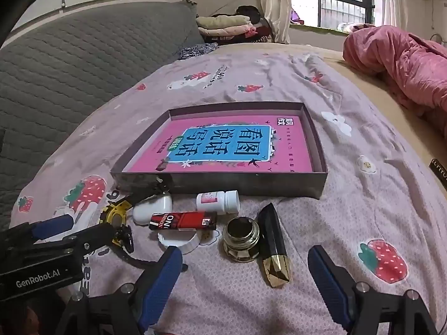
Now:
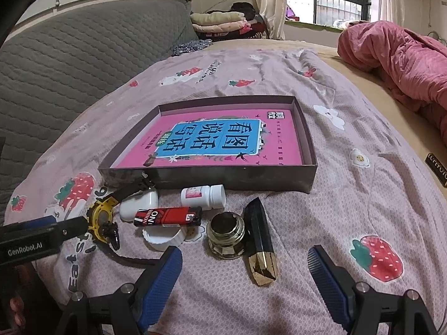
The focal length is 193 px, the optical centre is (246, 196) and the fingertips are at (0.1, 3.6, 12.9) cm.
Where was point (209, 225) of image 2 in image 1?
[225, 229]
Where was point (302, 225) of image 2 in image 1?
[313, 230]
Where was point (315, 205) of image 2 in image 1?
[325, 210]
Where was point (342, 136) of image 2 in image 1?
[349, 142]
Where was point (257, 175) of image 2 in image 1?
[269, 182]
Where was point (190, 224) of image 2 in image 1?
[205, 228]
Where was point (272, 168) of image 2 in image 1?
[284, 175]
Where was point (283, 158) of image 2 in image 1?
[294, 164]
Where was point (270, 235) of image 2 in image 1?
[283, 239]
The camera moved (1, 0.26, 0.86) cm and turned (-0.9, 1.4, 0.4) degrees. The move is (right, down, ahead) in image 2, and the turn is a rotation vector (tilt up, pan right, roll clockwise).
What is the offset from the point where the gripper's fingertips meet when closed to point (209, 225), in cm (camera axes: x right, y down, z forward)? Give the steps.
In image 1: (225, 229)
Lens distortion: too large to triangulate
Estimated depth ~ 17.6 cm
Right of the camera = (x - centre x) * depth / focal length = (209 - 246) * 17.6 / 193 = -3.4 cm
Down from the camera = (y - centre y) * depth / focal length = (225 - 196) * 17.6 / 193 = 2.6 cm
From the fingertips = (right, down, depth) - fingertips = (-3.4, 2.6, 17.6) - (0.1, 3.6, 12.9) = (-3.5, -1.0, 4.7) cm
Between the fingers? no
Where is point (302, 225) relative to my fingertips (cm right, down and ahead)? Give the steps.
In image 1: (313, 230)
Lens distortion: small
Corrected for the turn = (313, 230) rotated by (0.9, -1.4, -0.4) degrees = (308, 226)
Disparity in x = 308 - 302 = 6 px, too small to triangulate
Estimated depth ~ 18.6 cm
Right of the camera ~ 5.6 cm
Down from the camera ~ 2.9 cm
From the fingertips = (right, down, depth) - fingertips = (5.6, 2.9, 18.6) - (0.1, 3.6, 12.9) = (5.5, -0.7, 5.7) cm
Between the fingers? no
